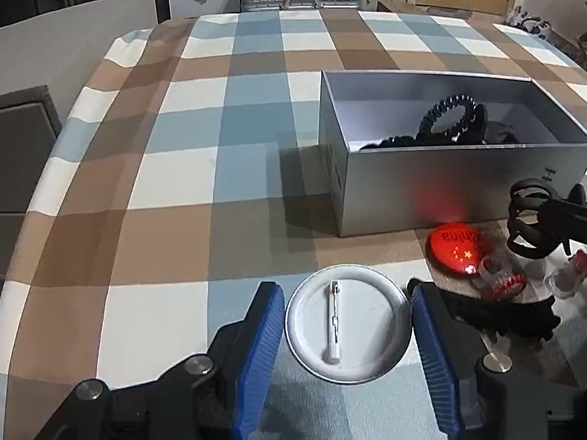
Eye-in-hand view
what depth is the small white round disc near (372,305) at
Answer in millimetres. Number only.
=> 123
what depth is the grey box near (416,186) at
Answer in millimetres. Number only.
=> 212
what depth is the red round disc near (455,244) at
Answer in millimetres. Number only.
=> 223
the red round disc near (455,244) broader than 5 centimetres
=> No.
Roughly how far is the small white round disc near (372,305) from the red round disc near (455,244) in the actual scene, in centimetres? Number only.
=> 11.5
